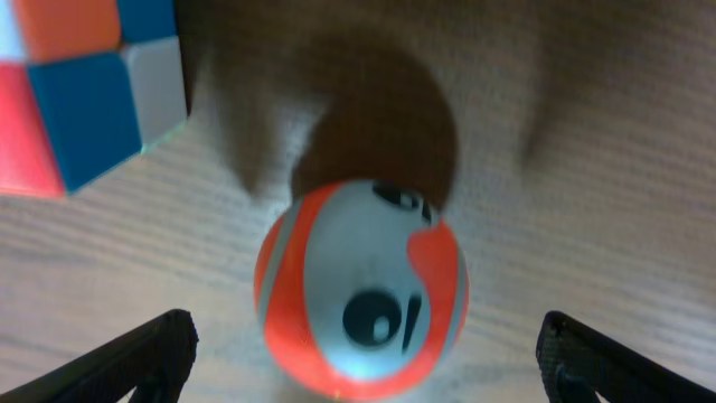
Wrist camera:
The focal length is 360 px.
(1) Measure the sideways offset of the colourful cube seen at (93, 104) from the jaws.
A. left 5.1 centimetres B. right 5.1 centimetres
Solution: A.
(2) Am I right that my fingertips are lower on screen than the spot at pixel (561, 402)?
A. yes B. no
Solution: B.
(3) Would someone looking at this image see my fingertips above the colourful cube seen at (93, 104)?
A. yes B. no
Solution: B.
